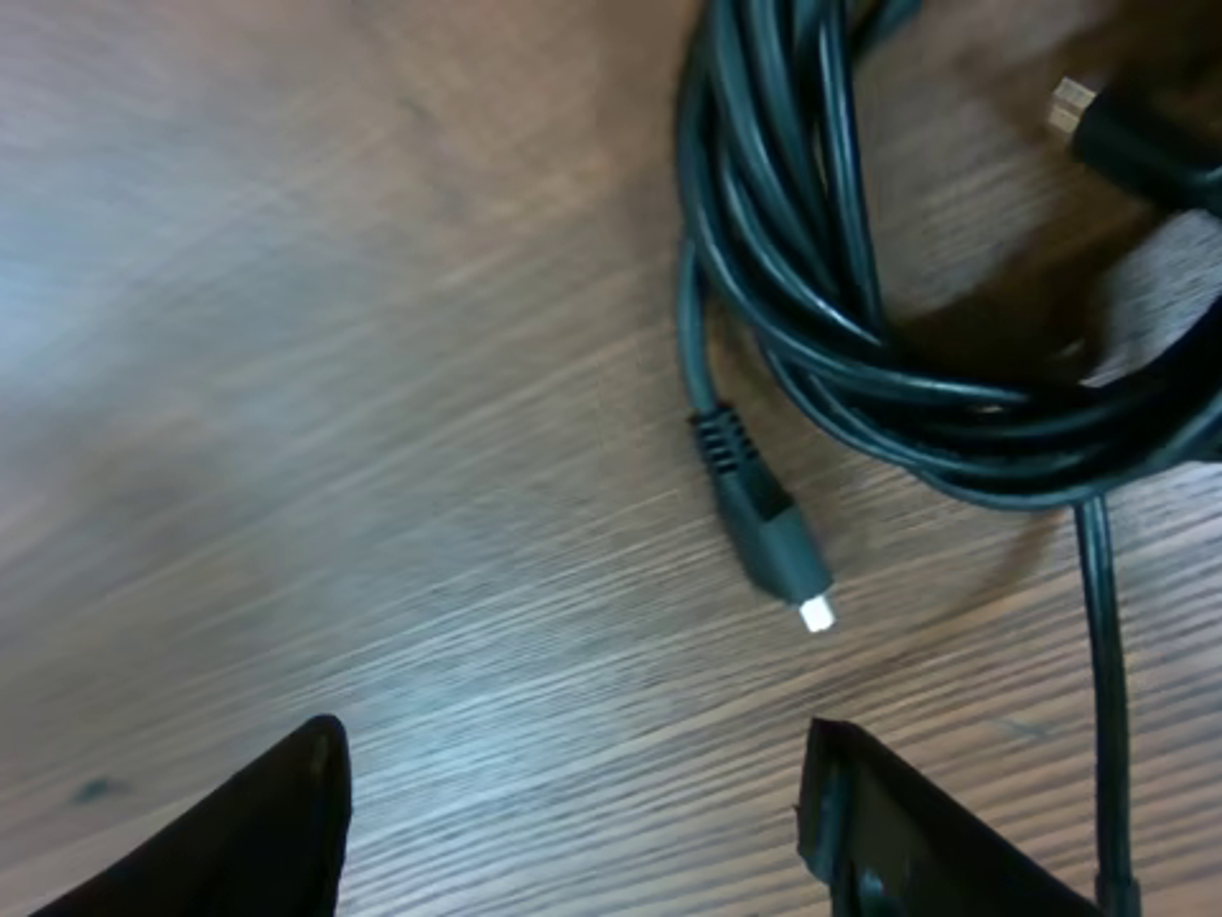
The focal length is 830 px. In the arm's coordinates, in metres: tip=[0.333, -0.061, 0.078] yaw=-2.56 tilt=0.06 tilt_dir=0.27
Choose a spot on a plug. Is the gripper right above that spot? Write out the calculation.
Plug: pixel (762, 518)
Where the gripper would land: (614, 455)
Offset right in the image ≈ 0.029 m
Offset up in the image ≈ -0.005 m
Image right, in the arm's axes = (cos(yaw), sin(yaw)) = (cos(-2.56), sin(-2.56)) = (-0.836, -0.549)
Image up, in the arm's axes = (-sin(yaw), cos(yaw)) = (0.549, -0.836)
Move = offset right × image right + offset up × image up = 0.029 × (-0.836, -0.549) + (-0.005) × (0.549, -0.836) = (-0.027, -0.012) m
Target = tip + move = (0.333, -0.061) + (-0.027, -0.012) = (0.306, -0.073) m
Length of the move = √((-0.027)² + (-0.012)²) = 0.030 m
Lined up (within 0.02 m)? 0.030 ≥ 0.02, so no
